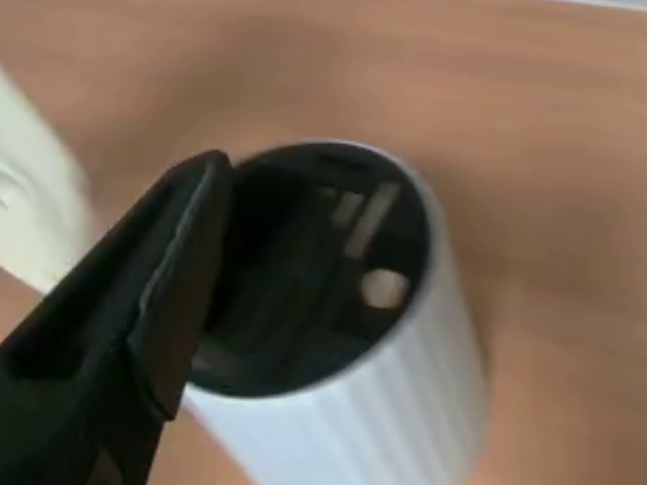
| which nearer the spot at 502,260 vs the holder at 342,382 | holder at 342,382 |
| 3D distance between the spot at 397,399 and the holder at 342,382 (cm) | 3.9 |
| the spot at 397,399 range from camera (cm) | 32.2 |
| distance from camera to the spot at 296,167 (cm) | 37.5 |
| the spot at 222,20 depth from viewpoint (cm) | 86.9 |
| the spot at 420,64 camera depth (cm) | 72.4 |
